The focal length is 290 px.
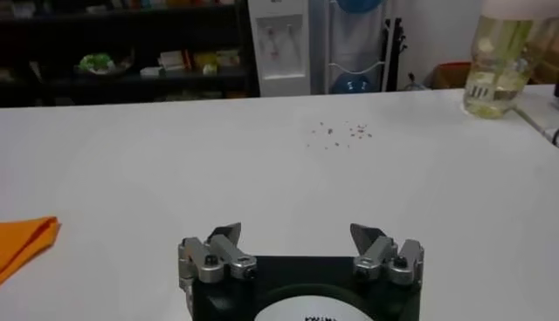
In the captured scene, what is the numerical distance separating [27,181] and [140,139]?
0.19 metres

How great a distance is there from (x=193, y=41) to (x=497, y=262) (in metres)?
2.02

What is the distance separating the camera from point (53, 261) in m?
0.34

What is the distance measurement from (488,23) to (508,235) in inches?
12.87

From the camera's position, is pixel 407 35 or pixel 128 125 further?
pixel 407 35

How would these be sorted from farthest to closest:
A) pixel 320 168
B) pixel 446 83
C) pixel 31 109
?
1. pixel 446 83
2. pixel 31 109
3. pixel 320 168

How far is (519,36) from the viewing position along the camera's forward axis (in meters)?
0.42

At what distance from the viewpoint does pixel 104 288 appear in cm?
31.2

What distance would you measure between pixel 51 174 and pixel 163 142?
191 millimetres

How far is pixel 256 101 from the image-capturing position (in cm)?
64.7

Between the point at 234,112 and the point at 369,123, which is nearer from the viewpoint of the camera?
the point at 369,123

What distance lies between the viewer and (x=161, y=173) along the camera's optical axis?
46.7cm

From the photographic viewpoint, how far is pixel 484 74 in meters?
0.48

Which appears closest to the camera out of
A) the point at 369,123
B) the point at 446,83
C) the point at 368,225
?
the point at 368,225

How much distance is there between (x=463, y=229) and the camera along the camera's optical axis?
1.088 feet

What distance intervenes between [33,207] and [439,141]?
2.112ft

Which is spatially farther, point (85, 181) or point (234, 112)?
point (234, 112)

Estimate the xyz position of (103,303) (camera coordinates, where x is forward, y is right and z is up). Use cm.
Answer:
(29.8, -18.9, -14.9)

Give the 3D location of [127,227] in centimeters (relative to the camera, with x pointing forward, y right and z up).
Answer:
(37.9, -20.6, -8.7)

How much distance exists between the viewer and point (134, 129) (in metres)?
0.59

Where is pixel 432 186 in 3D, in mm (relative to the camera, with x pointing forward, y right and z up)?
(391, 206, -34)

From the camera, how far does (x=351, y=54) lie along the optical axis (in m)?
1.90

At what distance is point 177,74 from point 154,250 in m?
1.70
